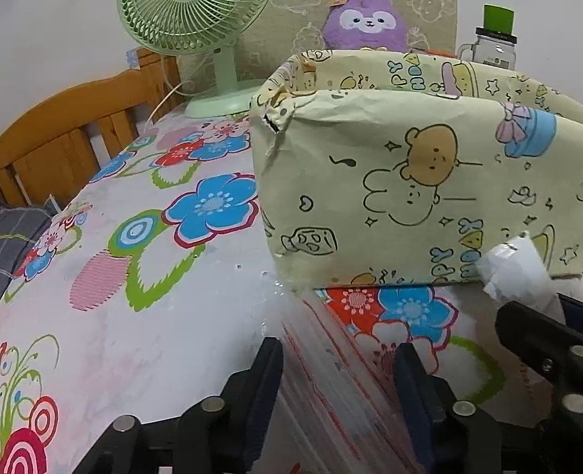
Verify: the point at (402, 270) has smaller depth from the camera than the point at (464, 398). Reply YES or NO.
=> NO
Verify: the point at (304, 468) has smaller depth from the camera than the point at (340, 272). Reply YES or NO.
=> YES
Verify: the point at (219, 463) has smaller depth from the camera than the point at (172, 265). Reply YES or NO.
=> YES
What's the distance to the point at (283, 299) from the camera position?
=> approx. 0.155 m
